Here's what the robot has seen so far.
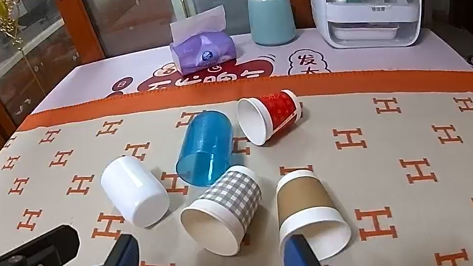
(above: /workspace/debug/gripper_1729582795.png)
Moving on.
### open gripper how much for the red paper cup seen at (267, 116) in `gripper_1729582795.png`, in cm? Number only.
6.0

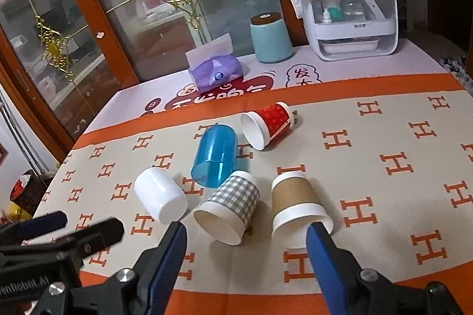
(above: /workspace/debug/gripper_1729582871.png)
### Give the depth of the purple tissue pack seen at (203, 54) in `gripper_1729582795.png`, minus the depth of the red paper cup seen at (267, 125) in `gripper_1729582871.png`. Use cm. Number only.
23.4

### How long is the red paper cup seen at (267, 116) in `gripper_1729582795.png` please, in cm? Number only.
9.6

